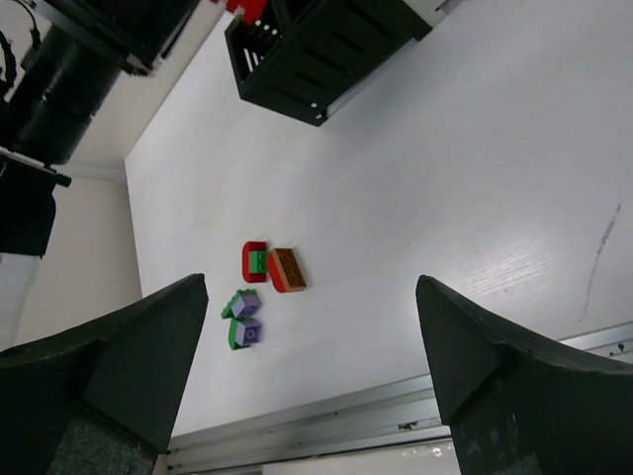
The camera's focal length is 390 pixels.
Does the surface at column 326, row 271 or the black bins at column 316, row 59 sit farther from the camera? the surface at column 326, row 271
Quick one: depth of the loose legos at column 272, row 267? 54.1 cm
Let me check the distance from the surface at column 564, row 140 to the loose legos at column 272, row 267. 37.2 cm
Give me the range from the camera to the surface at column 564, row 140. 33.3 cm
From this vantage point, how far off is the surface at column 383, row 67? 46.6 cm
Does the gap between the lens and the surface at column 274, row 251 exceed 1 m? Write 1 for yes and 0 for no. 0
